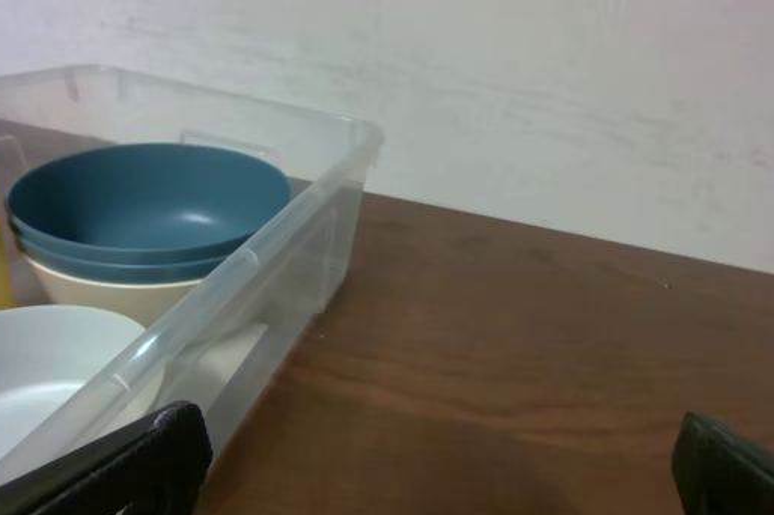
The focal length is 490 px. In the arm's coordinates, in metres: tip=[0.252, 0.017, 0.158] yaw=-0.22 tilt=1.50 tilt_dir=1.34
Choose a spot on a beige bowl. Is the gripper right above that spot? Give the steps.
Beige bowl: pixel (142, 301)
Where the gripper would land: below the picture
Gap right in the picture: about -0.154 m
Gap up in the picture: about 0.163 m
Picture right, in the arm's axes = (cos(yaw), sin(yaw)) = (cos(-0.22), sin(-0.22)) = (0.976, -0.218)
Picture up, in the arm's axes = (-sin(yaw), cos(yaw)) = (0.218, 0.976)
Move = gap right * picture right + gap up * picture up = -0.154 * (0.976, -0.218) + 0.163 * (0.218, 0.976) = (-0.115, 0.193) m
Goal = tip + move = (0.252, 0.017) + (-0.115, 0.193) = (0.137, 0.210) m
Distance to move = sqrt((-0.115)^2 + 0.193^2) = 0.225 m
Lined up (within 0.02 m)? 0.225 >= 0.02, so no
